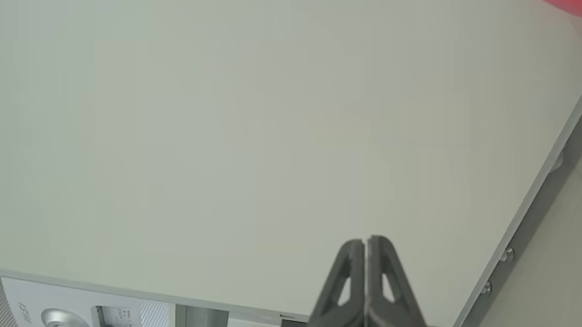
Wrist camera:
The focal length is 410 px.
Query: Estimate depth: pixel 242,73.
Result: roughly 72.1 cm
Query: Estimate depth: pixel 556,31.
Result: roughly 63.4 cm
Query: Estimate depth: pixel 307,139.
Result: roughly 76.2 cm
